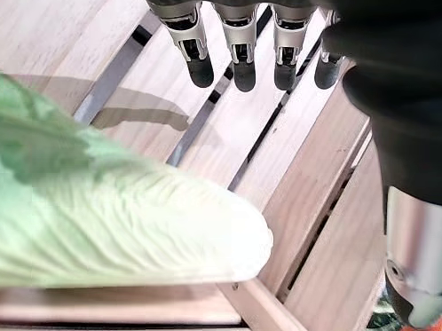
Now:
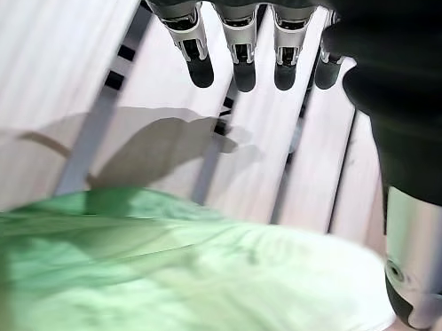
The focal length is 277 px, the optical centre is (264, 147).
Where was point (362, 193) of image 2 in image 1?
[277, 159]
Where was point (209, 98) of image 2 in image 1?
[124, 9]
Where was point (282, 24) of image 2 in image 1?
on the gripper
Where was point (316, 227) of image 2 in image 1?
[221, 179]
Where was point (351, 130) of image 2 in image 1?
[283, 96]
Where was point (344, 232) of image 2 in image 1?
[249, 190]
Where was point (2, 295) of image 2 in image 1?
out of view
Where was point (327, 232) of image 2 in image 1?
[232, 186]
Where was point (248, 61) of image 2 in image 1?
on the gripper
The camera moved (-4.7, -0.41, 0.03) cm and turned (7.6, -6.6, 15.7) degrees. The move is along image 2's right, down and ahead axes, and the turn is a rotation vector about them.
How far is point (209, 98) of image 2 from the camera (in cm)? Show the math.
Match in image 1: (124, 9)
Lens distortion: small
Corrected for the turn = (124, 9) rotated by (-7.6, 6.6, -15.7) degrees = (143, 92)
Disparity in x = 143 - 209 = -66 px
Pixels from centre = 143 - 264 = -121 px
Depth = (focal length * move right - pixels from centre * move ahead) / disparity = (277 * (-4.7) - (-121) * 0.03) / (-66) = (-1301.9 - (-3.63)) / (-66) = -1298.27 / (-66) = 19.7 cm
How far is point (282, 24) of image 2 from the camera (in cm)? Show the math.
Match in image 1: it moves with the camera, so can't triangulate
Depth by eye: about 13.4 cm
